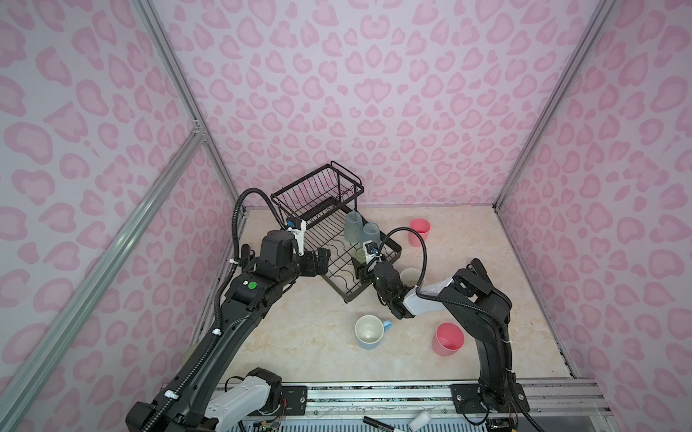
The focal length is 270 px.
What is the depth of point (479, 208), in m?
1.227
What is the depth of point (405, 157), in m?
1.072
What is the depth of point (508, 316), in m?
0.546
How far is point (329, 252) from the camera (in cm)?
72.9
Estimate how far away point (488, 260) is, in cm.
104.8
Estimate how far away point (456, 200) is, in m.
1.257
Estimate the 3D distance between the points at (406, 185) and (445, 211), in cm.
21.9
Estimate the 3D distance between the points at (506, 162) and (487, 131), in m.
0.185
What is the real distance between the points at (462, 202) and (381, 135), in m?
0.529
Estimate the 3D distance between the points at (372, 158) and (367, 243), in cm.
41.5
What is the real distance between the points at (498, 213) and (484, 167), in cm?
27.2
